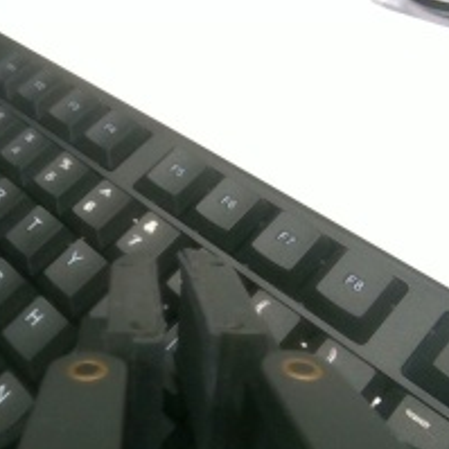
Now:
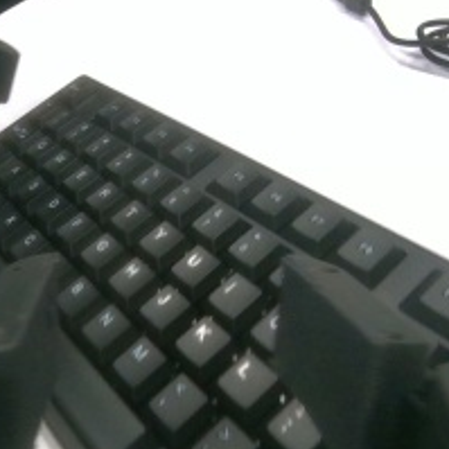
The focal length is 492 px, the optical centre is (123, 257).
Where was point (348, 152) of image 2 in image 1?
[314, 124]
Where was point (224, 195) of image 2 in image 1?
[159, 197]
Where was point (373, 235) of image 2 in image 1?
[364, 261]
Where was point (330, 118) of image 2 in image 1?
[290, 77]
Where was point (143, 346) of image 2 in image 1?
hidden
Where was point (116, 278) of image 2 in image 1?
[13, 329]
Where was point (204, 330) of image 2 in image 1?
hidden
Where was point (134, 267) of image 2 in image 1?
[38, 311]
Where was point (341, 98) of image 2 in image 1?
[302, 49]
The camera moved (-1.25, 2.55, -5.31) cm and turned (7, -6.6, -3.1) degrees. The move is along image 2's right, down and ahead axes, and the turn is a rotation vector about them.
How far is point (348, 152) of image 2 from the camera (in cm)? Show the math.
Same point in image 1: (314, 124)
Lens distortion: small
With the camera's turn undone = (314, 124) rotated by (-7, 6.6, 3.1) degrees = (383, 194)
Parallax in y = 194 - 152 = 42 px
Pixels from centre = 194 - 257 = -63 px
Depth = (focal length * move down - pixels from centre * move ahead) / parallax = (492 * 2.55 - (-63) * (-5.31)) / 42 = (1254.6 - 334.53) / 42 = 920.07 / 42 = 21.9 cm
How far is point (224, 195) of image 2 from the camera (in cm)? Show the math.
Same point in image 1: (159, 197)
Lens distortion: small
With the camera's turn undone = (159, 197) rotated by (-7, 6.6, 3.1) degrees = (218, 261)
Parallax in y = 261 - 195 = 66 px
Pixels from centre = 261 - 257 = 4 px
Depth = (focal length * move down - pixels from centre * move ahead) / parallax = (492 * 2.55 - 4 * (-5.31)) / 66 = (1254.6 - (-21.24)) / 66 = 1275.84 / 66 = 19.3 cm
